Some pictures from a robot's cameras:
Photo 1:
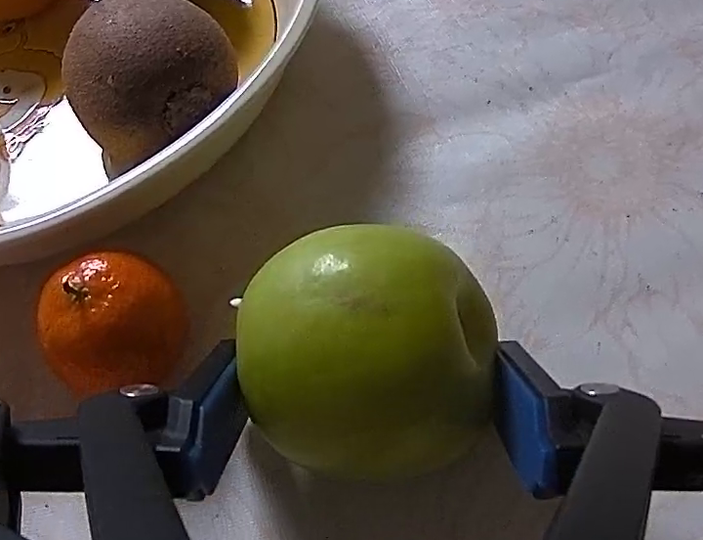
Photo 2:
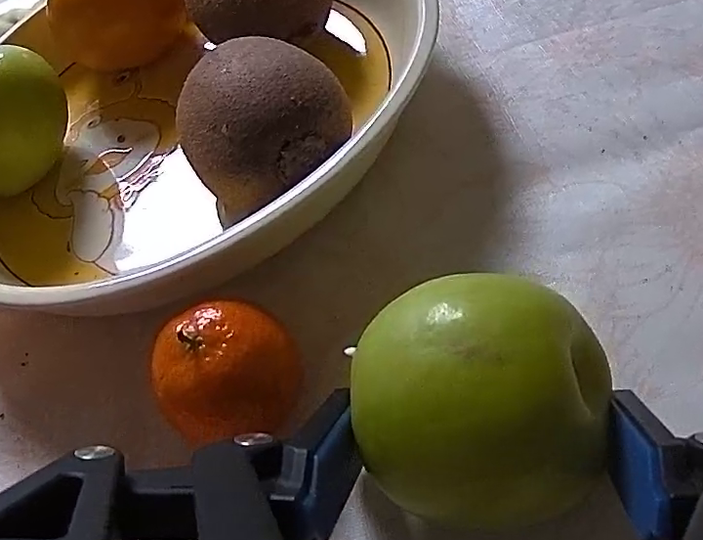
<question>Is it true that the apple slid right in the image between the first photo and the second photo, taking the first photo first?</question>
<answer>yes</answer>
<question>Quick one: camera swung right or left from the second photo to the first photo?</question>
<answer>right</answer>
